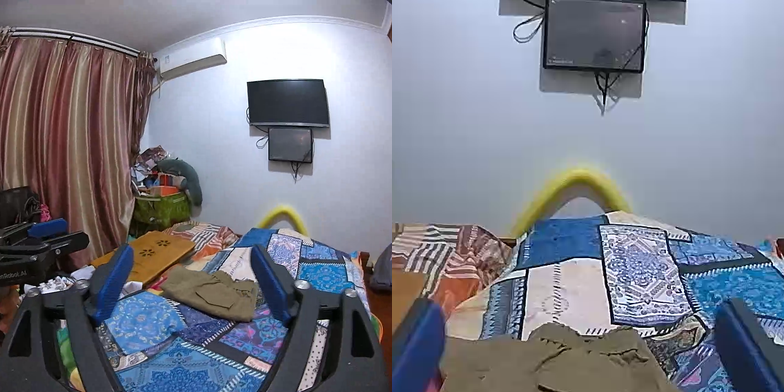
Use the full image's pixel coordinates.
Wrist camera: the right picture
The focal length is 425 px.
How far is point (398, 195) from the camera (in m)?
1.807
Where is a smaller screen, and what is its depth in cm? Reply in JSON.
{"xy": [596, 36], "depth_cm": 158.3}
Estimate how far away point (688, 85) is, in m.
1.715
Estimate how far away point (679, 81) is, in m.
1.710
